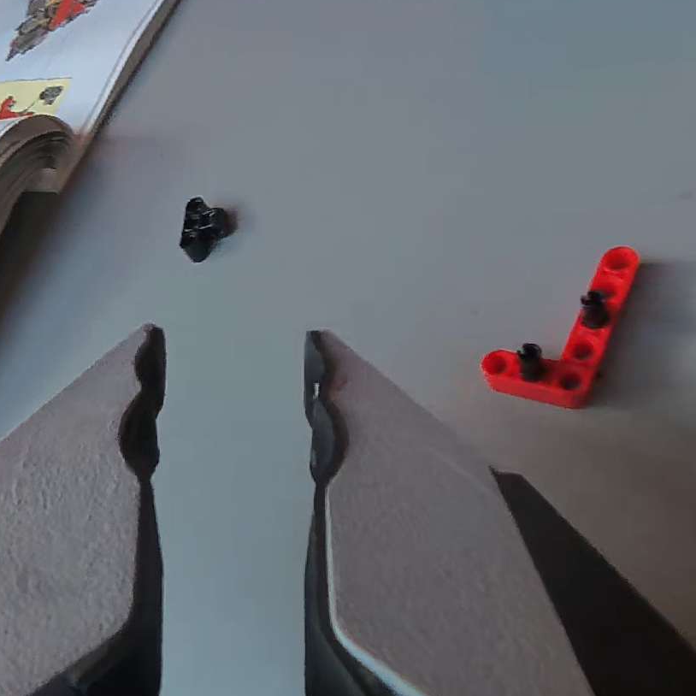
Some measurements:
depth of the surface at (x=613, y=63) - 21.5 cm.
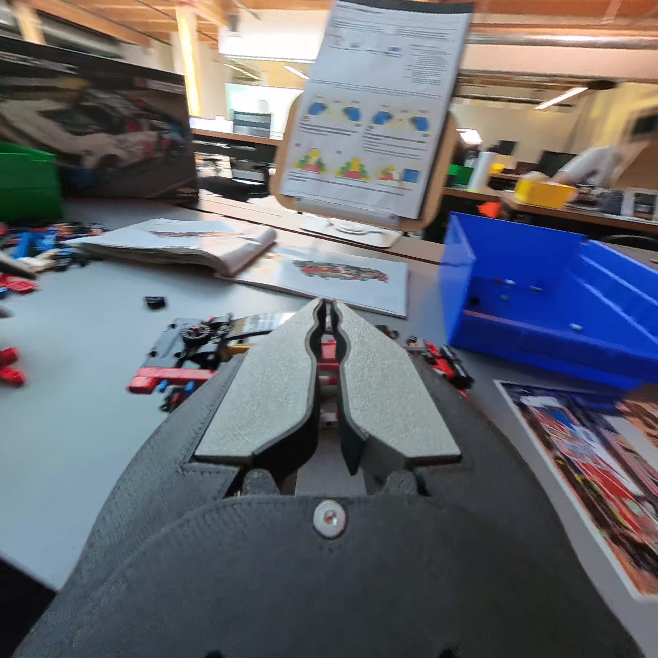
depth of the surface at (x=39, y=425) - 18.3 cm.
